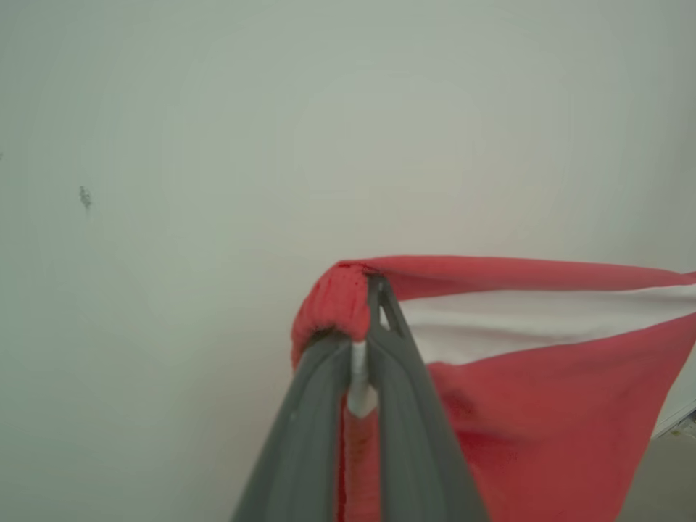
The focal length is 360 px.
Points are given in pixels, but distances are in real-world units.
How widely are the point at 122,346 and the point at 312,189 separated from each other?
13.2 cm

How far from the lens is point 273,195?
0.196 meters

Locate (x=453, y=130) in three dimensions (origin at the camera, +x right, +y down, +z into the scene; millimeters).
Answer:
(71, -88, 238)

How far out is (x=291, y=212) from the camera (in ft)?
0.669

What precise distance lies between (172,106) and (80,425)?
0.174m

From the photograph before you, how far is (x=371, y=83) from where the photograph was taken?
20.2 cm

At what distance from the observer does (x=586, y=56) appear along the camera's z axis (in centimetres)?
34.8

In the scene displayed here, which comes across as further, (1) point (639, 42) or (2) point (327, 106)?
(1) point (639, 42)

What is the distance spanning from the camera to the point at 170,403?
20.5 centimetres

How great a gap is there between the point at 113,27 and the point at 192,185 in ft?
0.229

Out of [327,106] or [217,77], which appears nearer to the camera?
[217,77]

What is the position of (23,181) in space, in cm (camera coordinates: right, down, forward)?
(-13.6, -3.3, 14.5)

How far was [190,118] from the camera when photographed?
16.7 centimetres

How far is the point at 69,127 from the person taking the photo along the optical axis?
0.148 m

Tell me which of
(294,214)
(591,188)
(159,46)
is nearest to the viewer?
(159,46)

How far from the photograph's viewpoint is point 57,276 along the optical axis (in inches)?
6.33

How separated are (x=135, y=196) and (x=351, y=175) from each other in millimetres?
114
